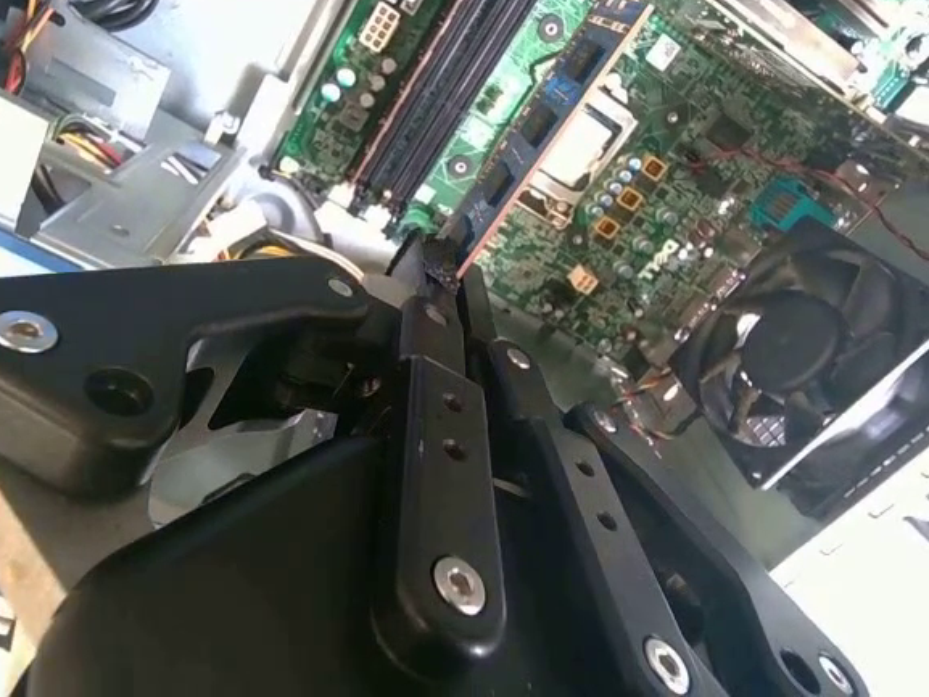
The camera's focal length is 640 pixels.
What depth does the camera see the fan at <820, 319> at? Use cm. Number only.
25.2
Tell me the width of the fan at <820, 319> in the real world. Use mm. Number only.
91
